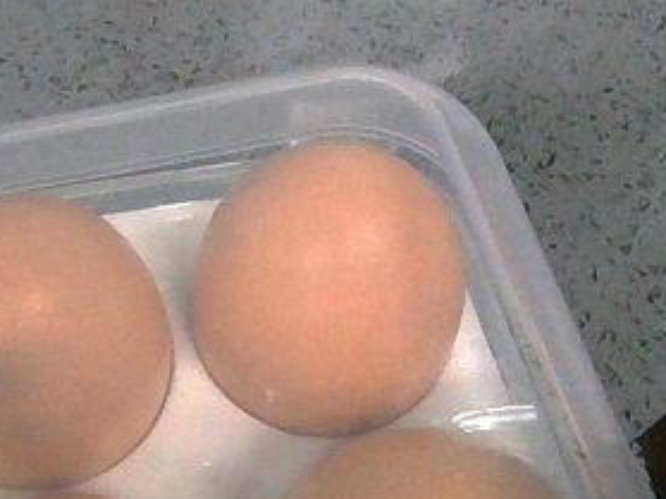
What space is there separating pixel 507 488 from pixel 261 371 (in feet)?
0.130

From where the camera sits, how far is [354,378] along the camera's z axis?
137mm

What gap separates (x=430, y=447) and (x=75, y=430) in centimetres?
4.3

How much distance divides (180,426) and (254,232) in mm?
31

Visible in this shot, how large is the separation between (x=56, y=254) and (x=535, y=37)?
163 millimetres

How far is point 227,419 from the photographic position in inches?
5.54

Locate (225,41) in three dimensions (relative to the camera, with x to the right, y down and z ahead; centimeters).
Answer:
(-2.7, -5.1, 23.3)

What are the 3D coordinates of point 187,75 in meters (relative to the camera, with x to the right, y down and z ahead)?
(-0.035, -0.042, 0.225)

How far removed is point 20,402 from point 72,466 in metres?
0.012

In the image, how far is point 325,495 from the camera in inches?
4.56

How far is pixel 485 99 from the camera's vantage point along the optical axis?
23.3 centimetres

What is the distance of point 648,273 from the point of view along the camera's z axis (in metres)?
0.211

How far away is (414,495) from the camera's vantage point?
11.0cm

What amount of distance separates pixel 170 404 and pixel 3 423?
0.103 ft

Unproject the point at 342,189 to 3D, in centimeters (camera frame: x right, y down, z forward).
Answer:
(0.1, -0.8, 13.3)

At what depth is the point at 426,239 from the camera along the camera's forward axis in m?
0.136

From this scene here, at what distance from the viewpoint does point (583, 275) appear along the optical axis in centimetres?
20.8

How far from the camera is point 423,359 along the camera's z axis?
140mm
